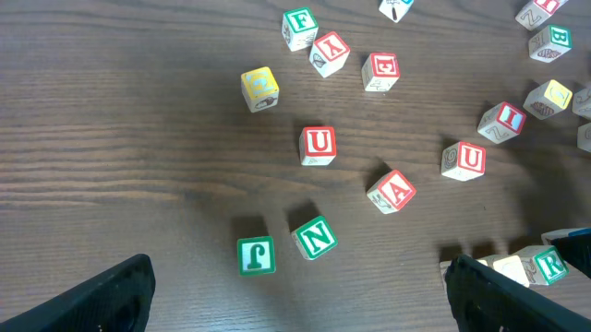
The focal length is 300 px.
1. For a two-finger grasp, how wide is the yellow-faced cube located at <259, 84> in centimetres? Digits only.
3.4
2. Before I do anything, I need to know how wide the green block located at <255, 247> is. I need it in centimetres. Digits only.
2.9
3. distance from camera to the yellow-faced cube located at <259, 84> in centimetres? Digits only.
29.6
